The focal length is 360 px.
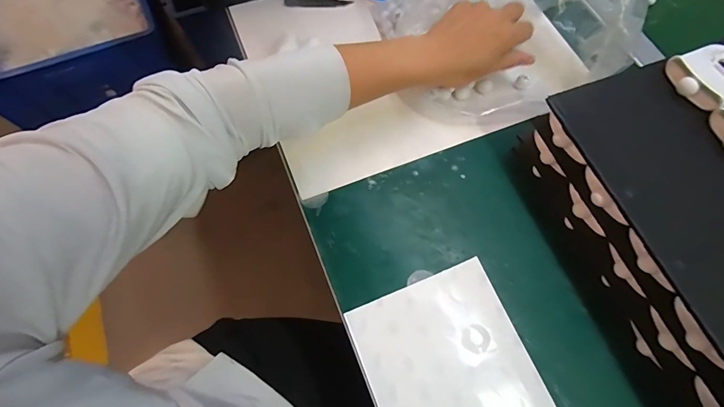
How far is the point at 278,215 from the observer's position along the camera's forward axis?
4.595 feet

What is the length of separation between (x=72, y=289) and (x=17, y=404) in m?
0.060

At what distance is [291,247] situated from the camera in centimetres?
142.7

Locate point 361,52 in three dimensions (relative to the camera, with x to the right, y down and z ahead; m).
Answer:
(-0.001, -0.138, 0.334)

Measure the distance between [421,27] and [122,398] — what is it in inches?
16.17

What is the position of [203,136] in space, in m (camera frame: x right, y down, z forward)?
(-0.108, -0.046, 0.252)

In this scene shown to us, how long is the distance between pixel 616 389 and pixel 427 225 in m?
0.211

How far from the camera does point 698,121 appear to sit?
0.318m

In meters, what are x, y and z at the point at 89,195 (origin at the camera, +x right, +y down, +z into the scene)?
(-0.144, -0.005, 0.195)

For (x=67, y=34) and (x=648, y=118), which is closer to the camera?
(x=648, y=118)

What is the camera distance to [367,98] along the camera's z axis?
35.3 cm

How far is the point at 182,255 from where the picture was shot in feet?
4.347

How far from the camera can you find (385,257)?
0.347m

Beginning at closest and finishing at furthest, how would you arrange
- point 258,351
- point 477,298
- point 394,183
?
point 477,298, point 394,183, point 258,351

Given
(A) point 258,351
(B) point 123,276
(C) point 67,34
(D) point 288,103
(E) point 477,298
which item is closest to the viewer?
(D) point 288,103

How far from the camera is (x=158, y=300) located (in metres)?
1.306

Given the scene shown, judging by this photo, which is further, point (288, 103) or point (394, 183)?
point (394, 183)

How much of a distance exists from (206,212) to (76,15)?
2.150 ft

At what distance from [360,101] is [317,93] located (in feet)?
0.182

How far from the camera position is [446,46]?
35.7cm

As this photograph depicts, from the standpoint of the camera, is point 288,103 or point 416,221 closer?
point 288,103

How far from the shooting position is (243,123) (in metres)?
0.291

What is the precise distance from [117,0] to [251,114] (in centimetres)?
95.6
